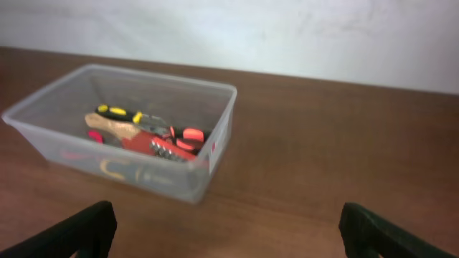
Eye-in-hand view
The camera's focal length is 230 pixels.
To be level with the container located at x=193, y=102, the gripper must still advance 34 cm.
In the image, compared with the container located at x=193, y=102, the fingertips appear lower.
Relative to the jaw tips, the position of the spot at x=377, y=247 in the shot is lower.
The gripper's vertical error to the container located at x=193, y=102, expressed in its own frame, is 7 cm down.
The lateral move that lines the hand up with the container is 6 cm left.
